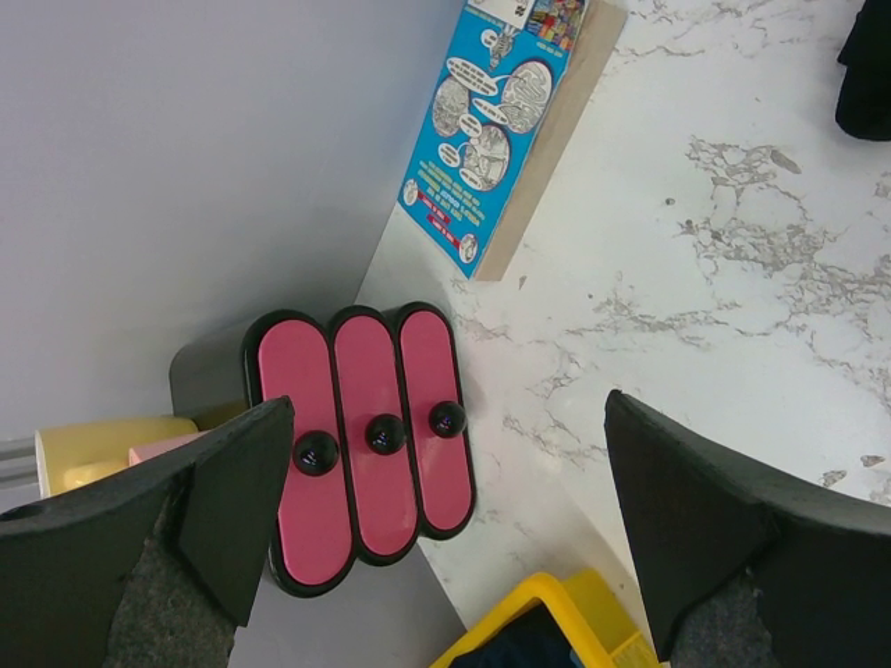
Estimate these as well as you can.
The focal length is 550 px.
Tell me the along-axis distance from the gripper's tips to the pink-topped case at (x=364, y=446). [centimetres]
11.2 centimetres in the pointing direction.
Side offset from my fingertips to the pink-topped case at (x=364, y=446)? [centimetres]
For the pink-topped case at (x=364, y=446): 6.3 centimetres to the left.
